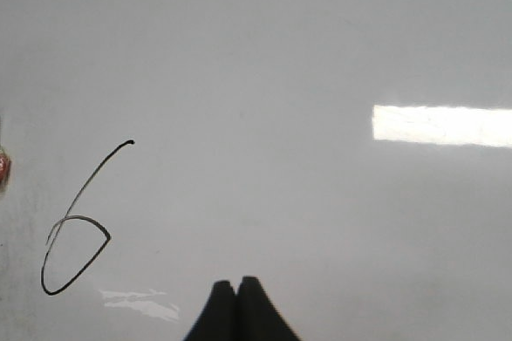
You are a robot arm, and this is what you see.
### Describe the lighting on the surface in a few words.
Soft and greyish, with a bright reflection at right.

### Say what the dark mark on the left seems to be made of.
It seems to be made of black marker ink.

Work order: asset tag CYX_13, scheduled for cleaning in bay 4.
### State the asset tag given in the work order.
The asset tag is CYX_13.

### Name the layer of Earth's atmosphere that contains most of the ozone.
Most of the ozone is in the stratosphere.

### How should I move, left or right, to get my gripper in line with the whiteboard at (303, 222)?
Right

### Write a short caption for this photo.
A handwritten black mark resembling a 6 stands out on a glossy, pale surface.

